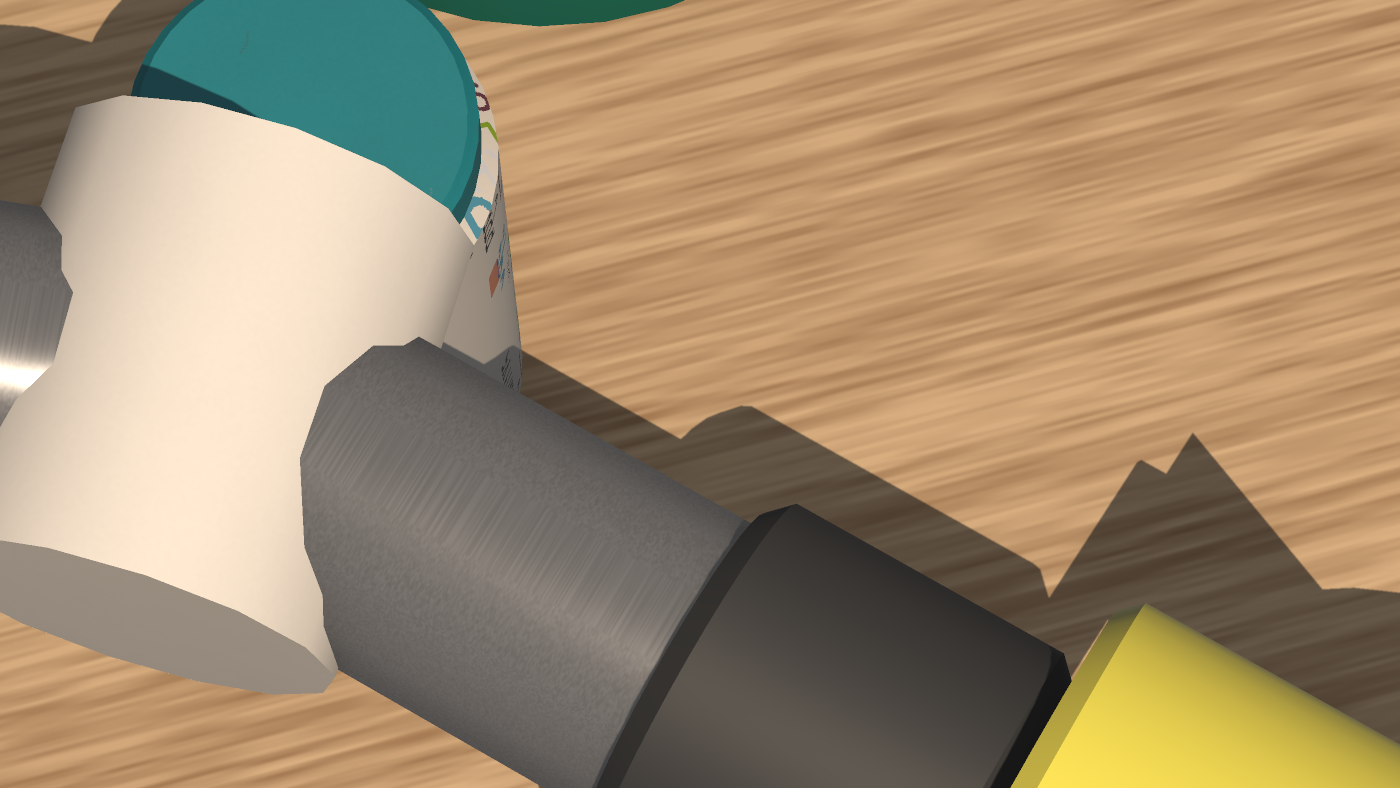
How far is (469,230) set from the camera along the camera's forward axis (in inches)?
31.39

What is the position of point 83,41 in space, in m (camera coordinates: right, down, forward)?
(-0.134, -0.077, 0.951)

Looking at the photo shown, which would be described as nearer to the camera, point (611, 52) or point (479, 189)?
point (479, 189)

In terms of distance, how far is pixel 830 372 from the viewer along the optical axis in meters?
0.930

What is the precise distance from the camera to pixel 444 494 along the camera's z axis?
53.1 cm

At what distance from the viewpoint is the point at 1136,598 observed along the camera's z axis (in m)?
0.915

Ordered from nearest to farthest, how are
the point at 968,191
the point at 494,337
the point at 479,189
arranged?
the point at 479,189
the point at 494,337
the point at 968,191

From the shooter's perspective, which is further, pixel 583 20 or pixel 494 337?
pixel 583 20

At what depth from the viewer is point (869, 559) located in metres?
0.536

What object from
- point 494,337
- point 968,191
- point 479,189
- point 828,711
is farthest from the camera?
point 968,191

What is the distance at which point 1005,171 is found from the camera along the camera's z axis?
3.095 ft

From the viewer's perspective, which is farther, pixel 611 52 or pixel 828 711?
pixel 611 52

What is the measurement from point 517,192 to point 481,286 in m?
0.121

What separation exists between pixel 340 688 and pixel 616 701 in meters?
0.388

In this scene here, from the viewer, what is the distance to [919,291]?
3.068ft

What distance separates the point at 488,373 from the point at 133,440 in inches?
13.60

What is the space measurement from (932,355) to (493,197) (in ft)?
0.521

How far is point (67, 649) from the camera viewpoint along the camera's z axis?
911 mm

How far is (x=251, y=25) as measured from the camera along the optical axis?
2.590 feet

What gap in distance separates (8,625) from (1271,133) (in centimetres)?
29.0

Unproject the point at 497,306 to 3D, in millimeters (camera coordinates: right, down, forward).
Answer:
(-39, -17, 848)

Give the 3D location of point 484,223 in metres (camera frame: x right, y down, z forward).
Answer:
(-0.039, -0.031, 0.799)

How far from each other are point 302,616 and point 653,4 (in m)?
0.434
